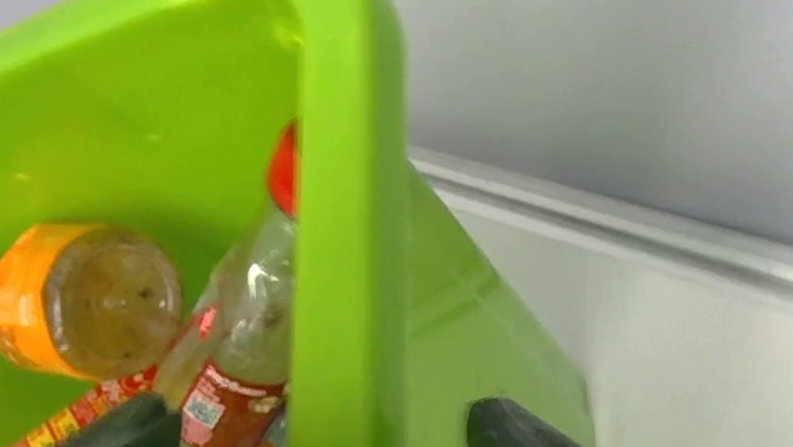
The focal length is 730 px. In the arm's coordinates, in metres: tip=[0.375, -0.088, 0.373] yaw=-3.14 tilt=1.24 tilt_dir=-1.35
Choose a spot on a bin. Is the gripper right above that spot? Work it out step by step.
Bin: pixel (106, 116)
Where the gripper would land: (319, 409)
Error right in the image ≈ -0.098 m
Error up in the image ≈ 0.112 m
Image right, in the arm's axes = (cos(yaw), sin(yaw)) = (cos(-3.14), sin(-3.14)) = (-1.000, -0.002)
Image up, in the arm's axes = (-sin(yaw), cos(yaw)) = (0.002, -1.000)
Move = error right · image right + error up · image up = -0.098 · (-1.000, -0.002) + 0.112 · (0.002, -1.000) = (0.098, -0.112) m
Goal = tip + move = (0.375, -0.088) + (0.098, -0.112) = (0.473, -0.200) m
Length of the move = √(0.098² + (-0.112)²) = 0.149 m
Lined up (within 0.02 m)? 0.149 ≥ 0.02, so no
